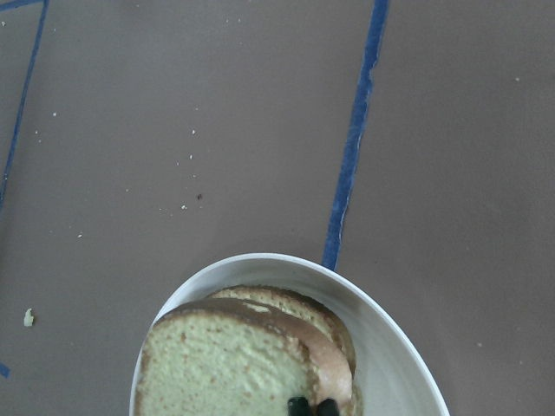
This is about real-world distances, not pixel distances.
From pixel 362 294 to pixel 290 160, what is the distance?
9.7cm

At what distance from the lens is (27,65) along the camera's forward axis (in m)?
0.461

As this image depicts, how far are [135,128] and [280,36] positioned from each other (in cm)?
14.9

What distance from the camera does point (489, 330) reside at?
7.44 inches

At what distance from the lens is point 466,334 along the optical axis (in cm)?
19.4

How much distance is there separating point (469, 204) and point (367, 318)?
0.078 m

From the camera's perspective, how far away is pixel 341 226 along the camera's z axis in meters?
0.232

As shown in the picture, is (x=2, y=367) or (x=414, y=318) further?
(x=2, y=367)

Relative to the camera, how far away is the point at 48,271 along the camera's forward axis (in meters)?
0.380

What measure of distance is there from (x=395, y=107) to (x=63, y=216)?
1.039 ft

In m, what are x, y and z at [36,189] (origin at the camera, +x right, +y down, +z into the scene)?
(-0.248, -0.018, 0.411)

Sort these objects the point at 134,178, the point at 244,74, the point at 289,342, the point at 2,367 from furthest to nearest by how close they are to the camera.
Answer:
1. the point at 2,367
2. the point at 134,178
3. the point at 244,74
4. the point at 289,342

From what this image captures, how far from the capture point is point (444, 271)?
0.663ft

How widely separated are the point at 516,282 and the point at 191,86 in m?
0.256

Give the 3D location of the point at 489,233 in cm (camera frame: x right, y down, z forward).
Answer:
(10.2, 1.3, 19.4)

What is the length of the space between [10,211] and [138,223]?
0.208 m

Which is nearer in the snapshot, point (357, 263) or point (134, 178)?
point (357, 263)

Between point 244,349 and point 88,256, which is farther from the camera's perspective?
point 88,256

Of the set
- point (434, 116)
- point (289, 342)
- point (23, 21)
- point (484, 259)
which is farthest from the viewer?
point (23, 21)

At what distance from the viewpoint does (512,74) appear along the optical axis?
19.9cm

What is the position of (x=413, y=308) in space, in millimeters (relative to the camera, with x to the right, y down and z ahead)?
(70, 53, 207)

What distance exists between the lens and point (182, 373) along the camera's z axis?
15.9 cm

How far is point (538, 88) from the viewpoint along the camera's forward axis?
7.56 inches
